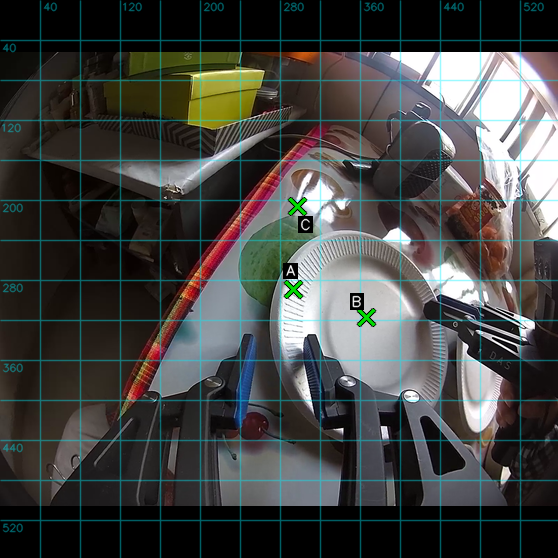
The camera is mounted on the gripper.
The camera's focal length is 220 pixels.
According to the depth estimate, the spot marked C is 19.5 centimetres from the camera.
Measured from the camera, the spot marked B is 15.7 centimetres away.
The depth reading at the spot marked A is 14.0 centimetres.
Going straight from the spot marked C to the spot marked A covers 9.6 centimetres.
